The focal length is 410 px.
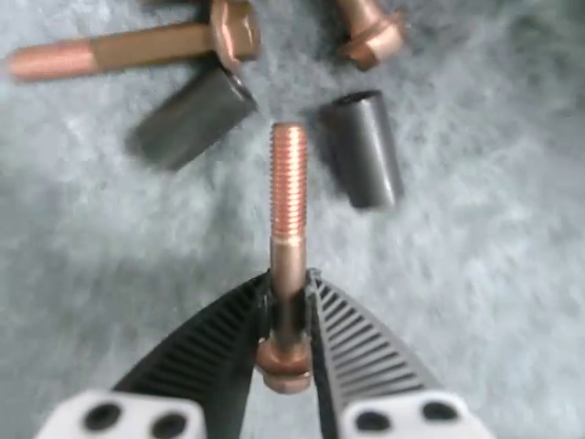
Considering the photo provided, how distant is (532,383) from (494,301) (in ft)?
0.16

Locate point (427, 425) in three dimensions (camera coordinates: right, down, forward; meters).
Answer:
(0.023, 0.035, 0.070)

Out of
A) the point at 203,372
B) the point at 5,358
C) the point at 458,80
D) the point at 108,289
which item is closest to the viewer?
the point at 203,372

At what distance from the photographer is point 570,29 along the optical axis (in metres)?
0.11

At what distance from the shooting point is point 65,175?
140 mm

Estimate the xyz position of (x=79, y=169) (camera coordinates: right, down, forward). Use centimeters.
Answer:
(-7.2, -1.7, 13.9)

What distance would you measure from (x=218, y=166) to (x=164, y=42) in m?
0.04

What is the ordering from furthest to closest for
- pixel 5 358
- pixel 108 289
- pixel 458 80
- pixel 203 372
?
1. pixel 5 358
2. pixel 108 289
3. pixel 458 80
4. pixel 203 372

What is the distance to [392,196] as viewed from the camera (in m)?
0.13

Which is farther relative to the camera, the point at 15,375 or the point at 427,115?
the point at 15,375

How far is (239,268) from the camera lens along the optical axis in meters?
0.15

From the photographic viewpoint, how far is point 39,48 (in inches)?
4.57

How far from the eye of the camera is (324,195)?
0.457 feet

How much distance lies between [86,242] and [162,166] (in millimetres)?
52

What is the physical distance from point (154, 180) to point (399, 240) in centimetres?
8.8

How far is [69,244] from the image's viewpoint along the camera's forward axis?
0.15 meters

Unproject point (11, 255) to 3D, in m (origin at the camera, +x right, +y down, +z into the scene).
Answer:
(-0.106, 0.013, 0.157)

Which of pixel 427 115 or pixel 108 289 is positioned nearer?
pixel 427 115

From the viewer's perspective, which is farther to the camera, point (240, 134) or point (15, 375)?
point (15, 375)

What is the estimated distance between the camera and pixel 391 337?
9.8cm

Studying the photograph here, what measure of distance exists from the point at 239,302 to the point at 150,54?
0.239 feet

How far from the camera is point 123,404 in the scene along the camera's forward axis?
0.242ft

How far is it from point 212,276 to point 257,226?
2.9cm
